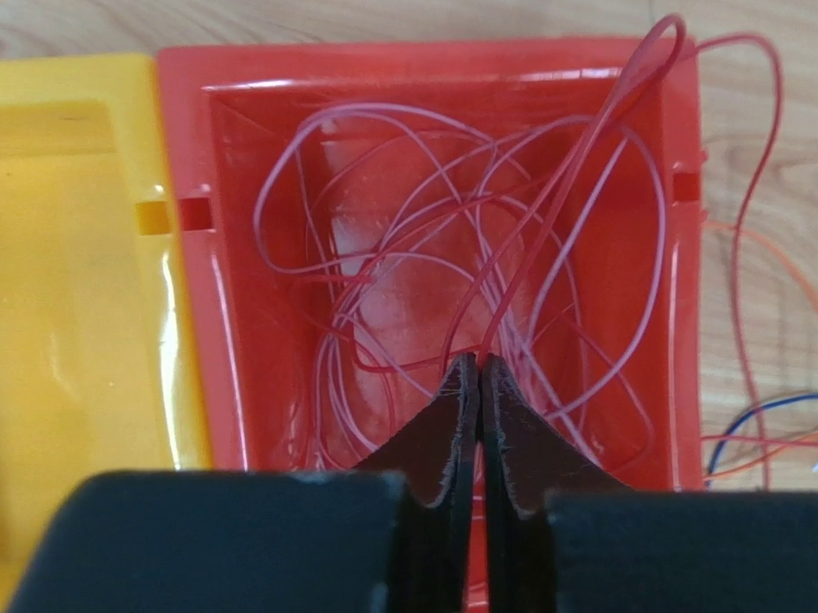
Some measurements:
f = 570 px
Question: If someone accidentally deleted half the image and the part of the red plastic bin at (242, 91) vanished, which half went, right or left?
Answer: left

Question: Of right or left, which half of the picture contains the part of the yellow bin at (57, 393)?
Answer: left

